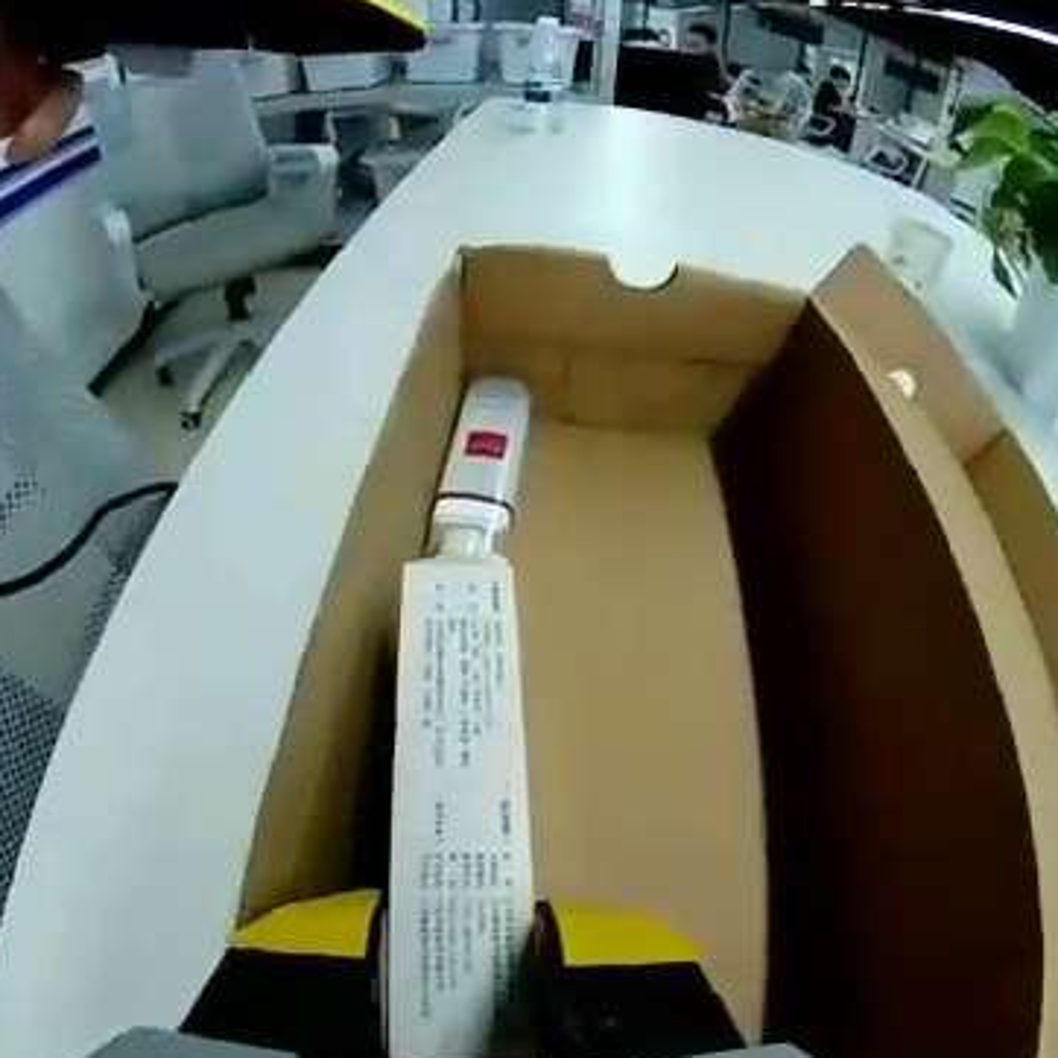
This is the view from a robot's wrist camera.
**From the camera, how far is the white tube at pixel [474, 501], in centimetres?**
roughly 21.5 centimetres

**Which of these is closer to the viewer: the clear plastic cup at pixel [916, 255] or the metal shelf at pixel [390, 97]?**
the clear plastic cup

